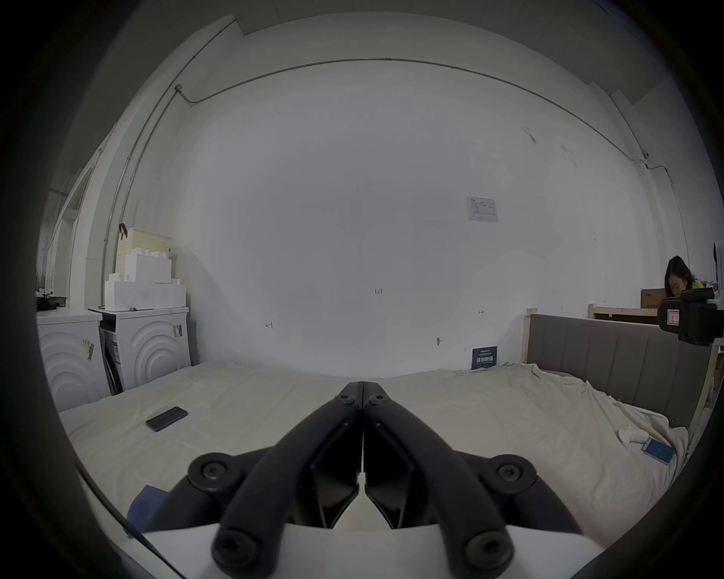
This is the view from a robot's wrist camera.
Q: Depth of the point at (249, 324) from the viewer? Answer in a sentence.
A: The depth at the point at (249, 324) is 1192 millimetres.
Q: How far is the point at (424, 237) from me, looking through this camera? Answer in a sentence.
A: The depth at the point at (424, 237) is 1165 millimetres.
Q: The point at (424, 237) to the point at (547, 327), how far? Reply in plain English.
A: Straight-line distance, the point at (424, 237) to the point at (547, 327): 868 millimetres.
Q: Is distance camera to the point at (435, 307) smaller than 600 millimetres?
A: No
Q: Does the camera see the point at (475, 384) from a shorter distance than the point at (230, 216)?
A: Yes
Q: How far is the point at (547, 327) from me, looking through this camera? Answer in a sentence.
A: The point at (547, 327) has a depth from the camera of 857 millimetres.
